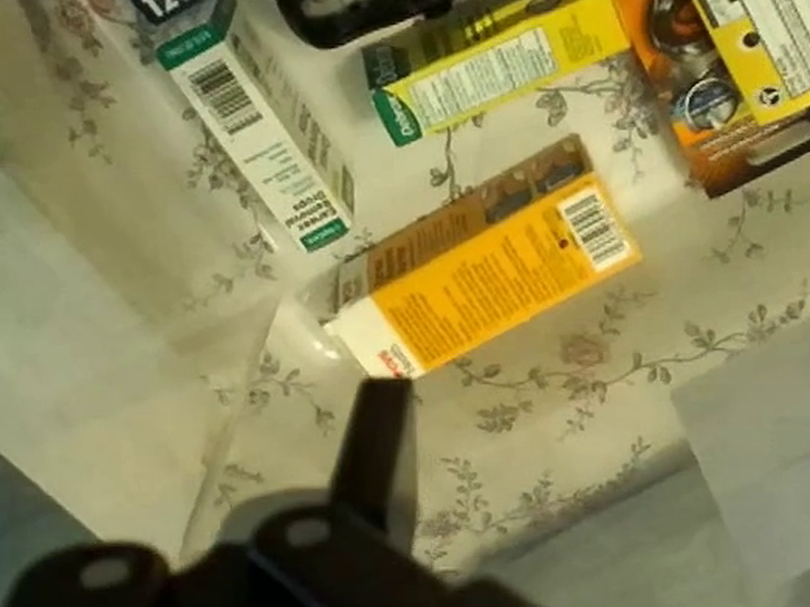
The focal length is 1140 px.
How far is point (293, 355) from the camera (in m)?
0.549
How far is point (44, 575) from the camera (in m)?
0.107
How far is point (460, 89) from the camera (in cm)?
45.0
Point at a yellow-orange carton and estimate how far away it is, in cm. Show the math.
Location: (507, 271)
Opposite edges: (344, 343), (610, 195)
Span in the image = √((610 - 344)² + (343 - 195)²) = 304 px
Real span ≈ 13.4 cm
Depth = focal length · real span / span in the image = 1140 · 13.4 / 304 = 50.2 cm
